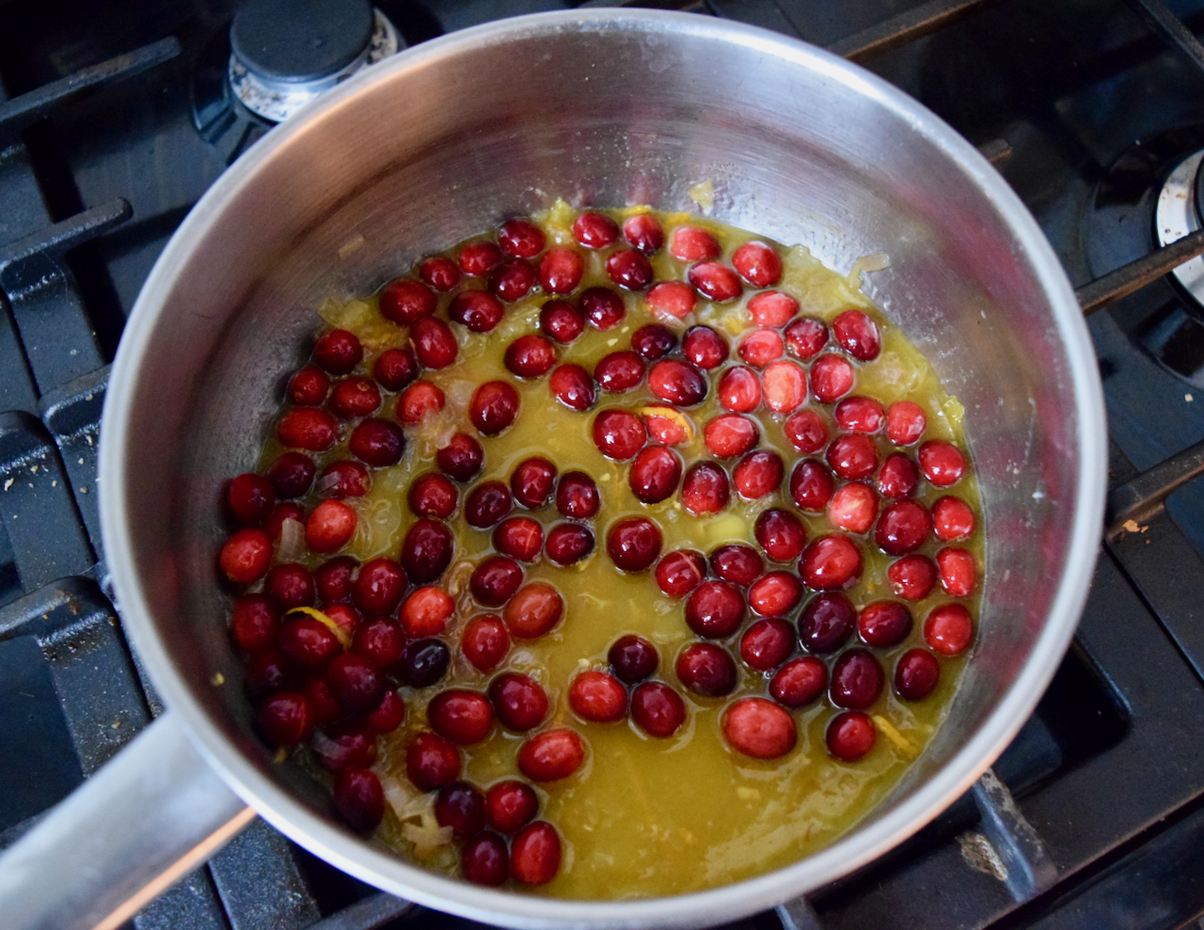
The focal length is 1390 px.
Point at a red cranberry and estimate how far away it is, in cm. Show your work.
Location: (759, 728)
Edges: (723, 716), (796, 741)
Span in pixels = √((796 - 723)² + (741 - 716)²) = 77 px
Actual span ≈ 1.6 cm
Distance from the camera = focal length · actual span / span in pixels = 1390 · 1.6 / 77 = 28.9 cm
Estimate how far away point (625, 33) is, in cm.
29.6
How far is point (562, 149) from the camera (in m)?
0.332
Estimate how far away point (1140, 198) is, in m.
0.337
